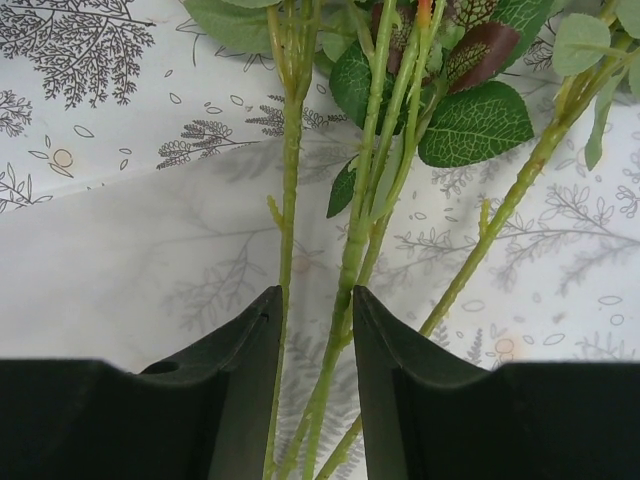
Of point column 487, row 54 and point column 55, row 33, the shallower in depth is point column 487, row 54.
From point column 487, row 54 to point column 494, row 227 it is 0.073 meters.
The estimated depth of point column 63, row 230 from the camera is 0.166 meters.
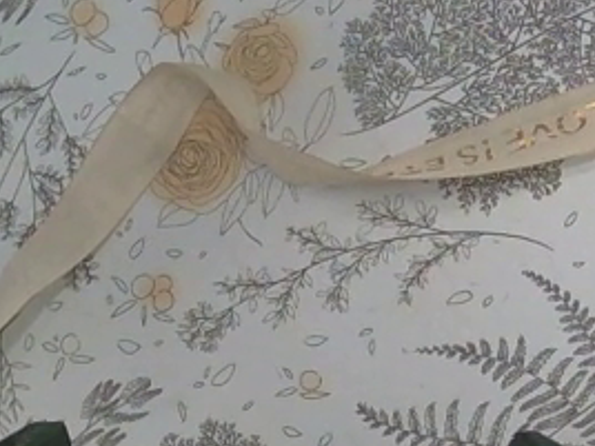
From point column 589, row 98 to point column 565, row 47 it is 0.019 meters.
The estimated depth of point column 223, row 43 from the camera is 0.324 meters.
